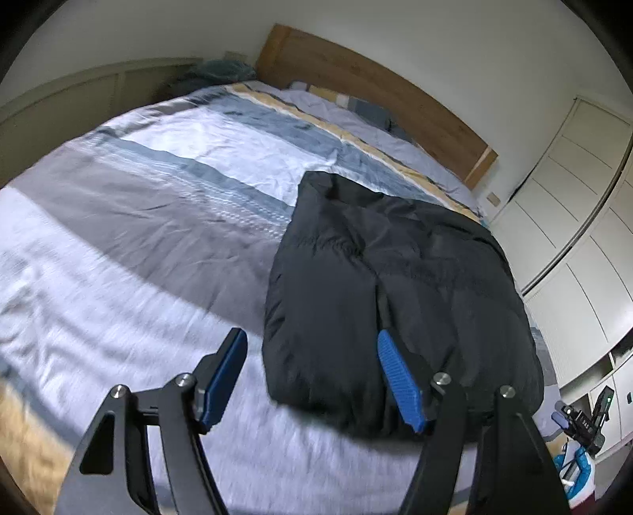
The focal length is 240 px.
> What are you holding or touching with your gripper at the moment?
Nothing that I can see.
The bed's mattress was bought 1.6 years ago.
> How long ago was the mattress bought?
It was bought 1.6 years ago.
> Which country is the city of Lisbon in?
Lisbon is in Portugal.
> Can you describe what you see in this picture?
A folded black padded garment lies on a bed with striped bedding, with the open gripper in front of it and white cupboard doors to the right.
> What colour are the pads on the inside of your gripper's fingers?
The pads are blue.
> Please tell me the depth of the bed @ (x=158, y=222) as seen from the camera. (Unit: millimetres) Tell me briefly.
253 mm or so.
> Compute the depth of point (x=463, y=424) in camera coordinates. (Unit: millimetres) Tell me briefly.
Roughly 48 mm.
